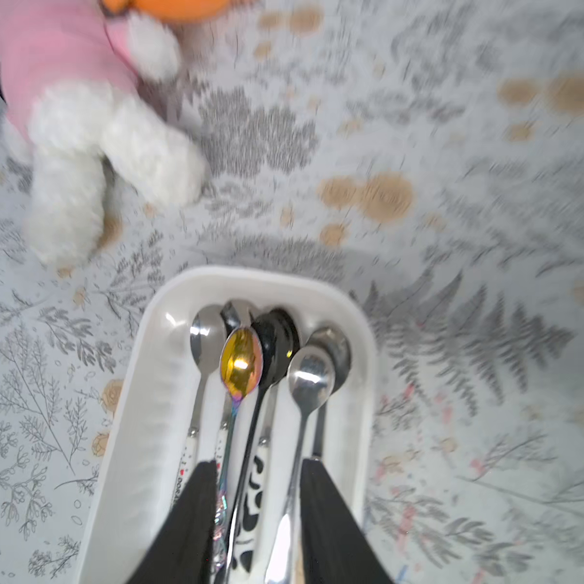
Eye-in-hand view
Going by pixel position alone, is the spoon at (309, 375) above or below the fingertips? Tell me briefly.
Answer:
In the image, the spoon at (309, 375) is above the fingertips.
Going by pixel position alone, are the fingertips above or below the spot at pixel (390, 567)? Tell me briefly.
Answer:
The fingertips appear above the spot at pixel (390, 567) in the frame.
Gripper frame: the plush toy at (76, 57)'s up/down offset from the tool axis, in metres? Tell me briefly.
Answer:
Target offset 0.132 m up.
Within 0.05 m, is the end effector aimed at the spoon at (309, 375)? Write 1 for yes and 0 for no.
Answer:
0
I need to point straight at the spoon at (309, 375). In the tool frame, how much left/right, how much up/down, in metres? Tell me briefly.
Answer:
It's 0.037 m right and 0.076 m down.
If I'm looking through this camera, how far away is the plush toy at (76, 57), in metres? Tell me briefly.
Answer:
The depth is 0.293 m.
